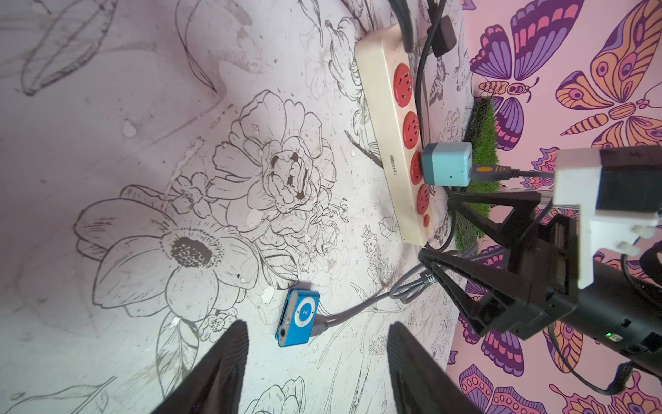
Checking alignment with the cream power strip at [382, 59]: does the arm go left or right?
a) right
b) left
a)

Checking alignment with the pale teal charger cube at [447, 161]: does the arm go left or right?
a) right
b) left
a)

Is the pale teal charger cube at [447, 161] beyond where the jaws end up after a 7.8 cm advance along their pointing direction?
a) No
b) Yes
b)

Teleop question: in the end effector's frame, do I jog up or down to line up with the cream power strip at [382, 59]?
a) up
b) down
a)

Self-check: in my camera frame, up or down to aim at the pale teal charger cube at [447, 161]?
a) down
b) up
b)

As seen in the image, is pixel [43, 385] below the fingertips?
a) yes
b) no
a)

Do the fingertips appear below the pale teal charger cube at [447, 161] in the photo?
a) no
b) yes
b)

